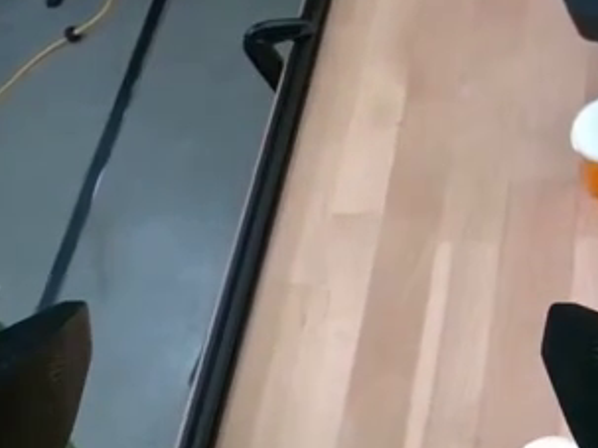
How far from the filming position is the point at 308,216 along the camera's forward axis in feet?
1.831

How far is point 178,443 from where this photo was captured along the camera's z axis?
1.580 ft

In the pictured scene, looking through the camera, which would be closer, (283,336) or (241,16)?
(283,336)

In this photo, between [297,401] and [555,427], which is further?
[297,401]

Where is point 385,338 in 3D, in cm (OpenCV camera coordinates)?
(6.2, 8.4, 47.6)

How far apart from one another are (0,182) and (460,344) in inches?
87.96

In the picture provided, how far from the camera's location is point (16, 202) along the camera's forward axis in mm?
2201

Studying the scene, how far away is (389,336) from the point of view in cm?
47.6

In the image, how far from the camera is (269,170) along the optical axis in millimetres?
584

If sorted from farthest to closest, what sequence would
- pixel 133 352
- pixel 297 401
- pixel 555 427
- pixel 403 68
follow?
pixel 133 352 → pixel 403 68 → pixel 297 401 → pixel 555 427

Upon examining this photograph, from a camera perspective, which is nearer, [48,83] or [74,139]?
[74,139]

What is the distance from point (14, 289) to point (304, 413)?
5.850ft

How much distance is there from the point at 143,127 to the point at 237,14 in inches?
19.79

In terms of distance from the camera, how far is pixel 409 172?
21.09 inches

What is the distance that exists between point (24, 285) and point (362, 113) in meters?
1.704

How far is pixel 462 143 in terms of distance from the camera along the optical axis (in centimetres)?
52.7

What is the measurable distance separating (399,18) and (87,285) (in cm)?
149.0

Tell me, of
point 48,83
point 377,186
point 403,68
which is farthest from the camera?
point 48,83

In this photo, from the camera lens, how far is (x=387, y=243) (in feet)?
1.681

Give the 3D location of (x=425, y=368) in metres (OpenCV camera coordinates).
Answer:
(0.087, 0.100, 0.454)

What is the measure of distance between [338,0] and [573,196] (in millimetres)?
331

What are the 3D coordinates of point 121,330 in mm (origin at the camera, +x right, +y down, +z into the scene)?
(-494, 295, 1732)

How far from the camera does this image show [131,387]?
1.629 m
